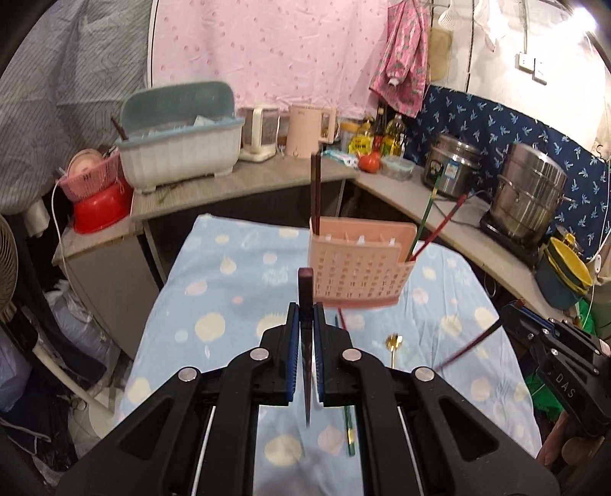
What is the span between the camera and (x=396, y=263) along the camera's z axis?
0.364m

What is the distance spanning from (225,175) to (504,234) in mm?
999

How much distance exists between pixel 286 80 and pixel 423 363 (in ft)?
3.654

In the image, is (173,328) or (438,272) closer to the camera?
(173,328)

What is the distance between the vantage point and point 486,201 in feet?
3.161

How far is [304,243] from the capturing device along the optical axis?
540mm

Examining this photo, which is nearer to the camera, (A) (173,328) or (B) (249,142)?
(A) (173,328)

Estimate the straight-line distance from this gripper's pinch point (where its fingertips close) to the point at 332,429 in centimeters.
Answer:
24.0

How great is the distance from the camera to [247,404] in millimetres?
49

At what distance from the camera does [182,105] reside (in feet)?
2.117

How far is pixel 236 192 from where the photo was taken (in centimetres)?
63.9

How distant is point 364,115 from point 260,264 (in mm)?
1142

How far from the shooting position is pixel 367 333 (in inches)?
14.89

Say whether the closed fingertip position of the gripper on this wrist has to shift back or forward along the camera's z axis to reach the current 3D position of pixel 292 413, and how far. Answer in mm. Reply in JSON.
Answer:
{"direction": "forward", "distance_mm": 130}

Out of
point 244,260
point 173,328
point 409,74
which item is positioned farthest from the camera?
point 409,74

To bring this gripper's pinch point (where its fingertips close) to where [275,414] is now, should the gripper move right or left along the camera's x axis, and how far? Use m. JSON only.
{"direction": "left", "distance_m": 0.041}

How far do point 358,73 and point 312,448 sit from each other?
4.922 feet

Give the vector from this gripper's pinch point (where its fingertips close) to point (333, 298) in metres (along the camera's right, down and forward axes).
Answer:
(0.050, 0.055, 0.280)

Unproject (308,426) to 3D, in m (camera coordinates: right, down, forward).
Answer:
(0.004, 0.237, 0.247)

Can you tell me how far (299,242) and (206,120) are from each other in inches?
22.65

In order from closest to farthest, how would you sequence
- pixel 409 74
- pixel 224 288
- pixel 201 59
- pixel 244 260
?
pixel 224 288 → pixel 244 260 → pixel 201 59 → pixel 409 74

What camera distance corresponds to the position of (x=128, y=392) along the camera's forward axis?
0.733 feet

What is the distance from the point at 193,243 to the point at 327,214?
2.286 feet

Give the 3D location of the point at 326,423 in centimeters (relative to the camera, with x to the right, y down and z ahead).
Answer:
(2.8, 23.7, 25.2)

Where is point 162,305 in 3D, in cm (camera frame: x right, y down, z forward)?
(-26.5, 10.6, 36.7)

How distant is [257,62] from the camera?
0.726 metres
